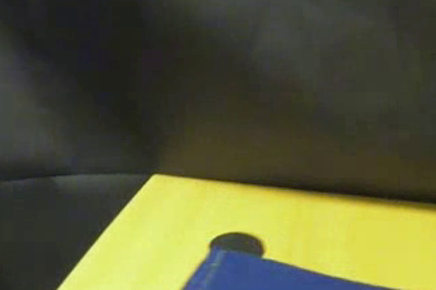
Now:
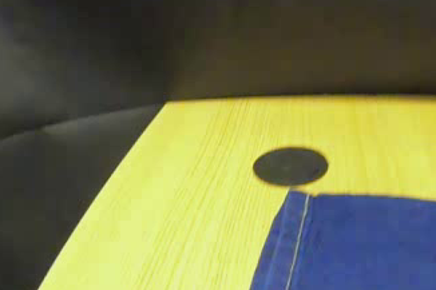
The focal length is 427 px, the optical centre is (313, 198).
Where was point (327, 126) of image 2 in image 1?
[274, 216]
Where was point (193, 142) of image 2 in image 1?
[170, 212]
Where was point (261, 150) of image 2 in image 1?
[218, 230]
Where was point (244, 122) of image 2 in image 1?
[210, 202]
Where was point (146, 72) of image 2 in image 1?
[139, 145]
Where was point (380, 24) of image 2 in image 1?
[331, 134]
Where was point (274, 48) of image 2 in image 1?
[244, 144]
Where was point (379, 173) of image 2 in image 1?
[301, 260]
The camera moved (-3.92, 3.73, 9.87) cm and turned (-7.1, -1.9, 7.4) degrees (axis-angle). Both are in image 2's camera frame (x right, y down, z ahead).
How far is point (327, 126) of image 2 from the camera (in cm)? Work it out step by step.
In image 1: (274, 216)
Lens distortion: too large to triangulate
Depth ≈ 35.9 cm
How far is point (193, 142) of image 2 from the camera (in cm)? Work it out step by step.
In image 1: (170, 212)
Lens distortion: too large to triangulate
Depth ≈ 34.5 cm
